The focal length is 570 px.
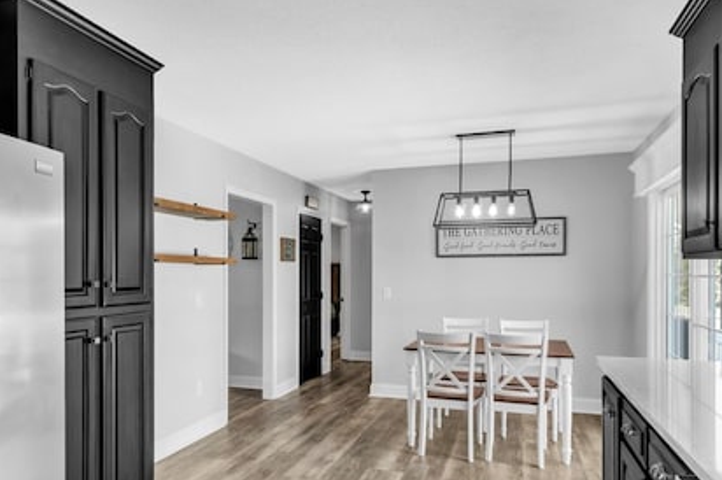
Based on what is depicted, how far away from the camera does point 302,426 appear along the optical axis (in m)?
4.84

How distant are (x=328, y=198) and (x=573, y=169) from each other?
129 inches

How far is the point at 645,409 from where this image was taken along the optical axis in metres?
1.77

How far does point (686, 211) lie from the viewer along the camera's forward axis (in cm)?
251

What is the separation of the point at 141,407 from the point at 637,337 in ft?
14.2

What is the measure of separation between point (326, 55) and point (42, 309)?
1830 millimetres

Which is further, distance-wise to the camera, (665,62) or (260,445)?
(260,445)

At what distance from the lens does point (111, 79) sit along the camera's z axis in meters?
2.71

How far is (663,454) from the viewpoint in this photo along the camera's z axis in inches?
62.7

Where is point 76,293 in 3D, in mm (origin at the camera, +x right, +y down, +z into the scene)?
(-1229, 231, 2377)

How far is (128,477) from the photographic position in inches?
106

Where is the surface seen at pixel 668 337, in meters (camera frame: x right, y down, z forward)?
(2.37, 0.76, 4.48)

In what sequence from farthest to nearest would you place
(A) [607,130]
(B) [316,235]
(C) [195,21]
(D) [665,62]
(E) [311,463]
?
1. (B) [316,235]
2. (A) [607,130]
3. (E) [311,463]
4. (D) [665,62]
5. (C) [195,21]

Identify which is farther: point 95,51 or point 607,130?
point 607,130

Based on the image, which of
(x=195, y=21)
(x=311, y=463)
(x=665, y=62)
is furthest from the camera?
(x=311, y=463)

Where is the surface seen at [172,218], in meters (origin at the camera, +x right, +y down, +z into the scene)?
(-1.43, -0.16, 4.27)

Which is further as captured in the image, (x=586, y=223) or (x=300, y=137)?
(x=586, y=223)

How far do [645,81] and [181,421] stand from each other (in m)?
3.92

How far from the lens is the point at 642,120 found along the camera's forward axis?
4.34 meters

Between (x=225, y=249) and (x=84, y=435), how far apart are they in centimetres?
274

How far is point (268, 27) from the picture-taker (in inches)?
105

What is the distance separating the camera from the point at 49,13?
234 centimetres

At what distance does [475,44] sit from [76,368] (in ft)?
7.90
